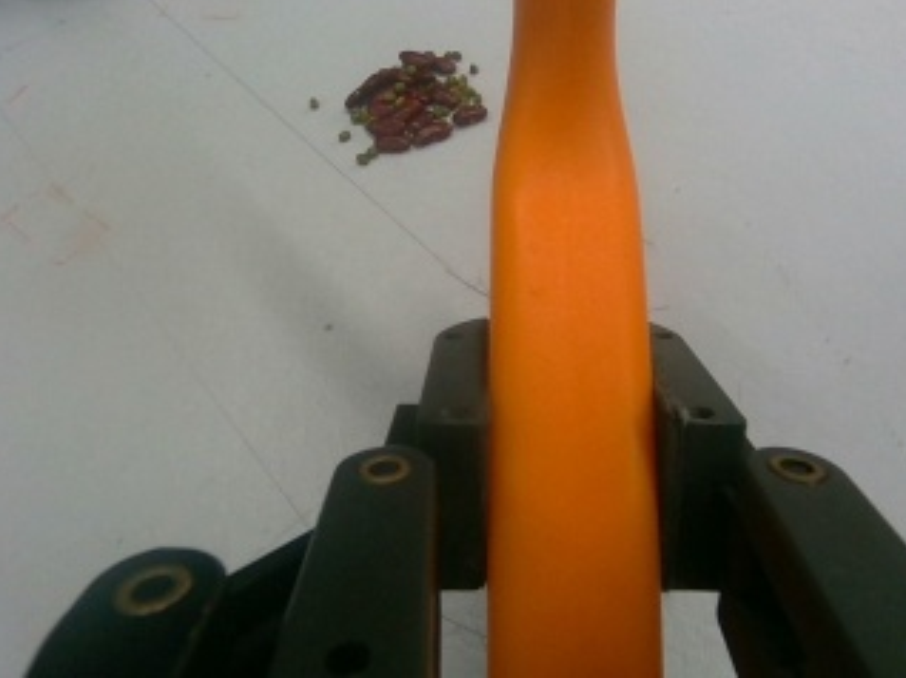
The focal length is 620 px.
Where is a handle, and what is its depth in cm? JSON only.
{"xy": [565, 209], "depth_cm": 9.3}
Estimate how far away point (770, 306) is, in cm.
21.8
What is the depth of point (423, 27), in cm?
30.5
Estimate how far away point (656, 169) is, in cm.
25.2
